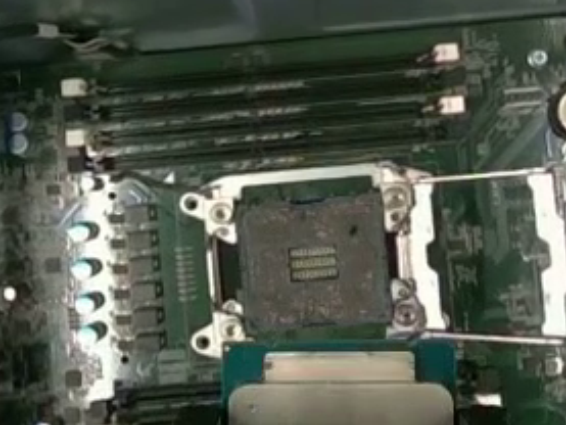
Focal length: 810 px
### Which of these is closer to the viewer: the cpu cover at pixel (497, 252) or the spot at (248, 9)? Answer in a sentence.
The spot at (248, 9) sits closer.

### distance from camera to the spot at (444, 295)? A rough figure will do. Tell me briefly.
Approximately 33cm.

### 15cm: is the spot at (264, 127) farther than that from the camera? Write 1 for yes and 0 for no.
1

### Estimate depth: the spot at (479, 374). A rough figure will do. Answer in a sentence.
The camera is 31cm from the spot at (479, 374).

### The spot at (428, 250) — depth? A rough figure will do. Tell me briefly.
Looks like 33cm.

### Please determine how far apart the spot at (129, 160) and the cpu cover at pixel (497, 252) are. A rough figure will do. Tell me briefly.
approx 15cm

